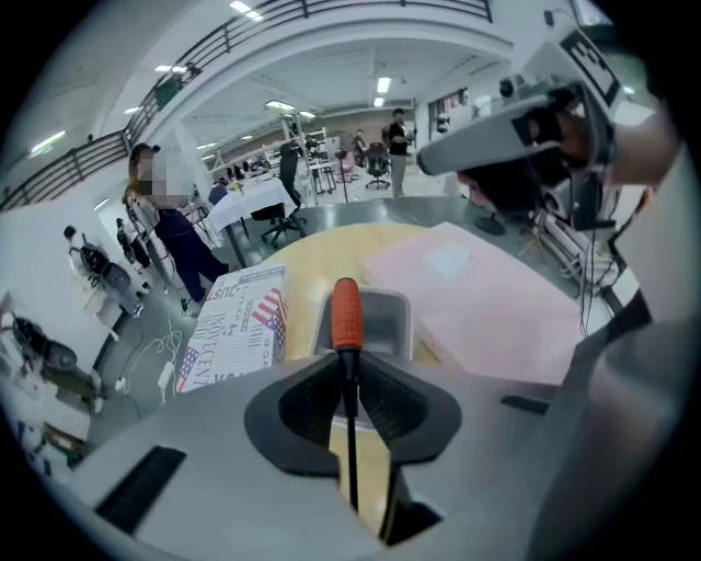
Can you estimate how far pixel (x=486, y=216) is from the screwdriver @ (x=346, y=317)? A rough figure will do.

267 cm

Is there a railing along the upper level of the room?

Yes, there is

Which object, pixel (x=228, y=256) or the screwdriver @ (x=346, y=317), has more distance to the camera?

Pixel (x=228, y=256)

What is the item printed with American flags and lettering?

It is a white box with printed lettering and flag designs.

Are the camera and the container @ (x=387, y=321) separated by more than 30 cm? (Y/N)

N

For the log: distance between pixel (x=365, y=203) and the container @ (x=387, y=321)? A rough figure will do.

270 cm

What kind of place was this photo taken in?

A large indoor workspace

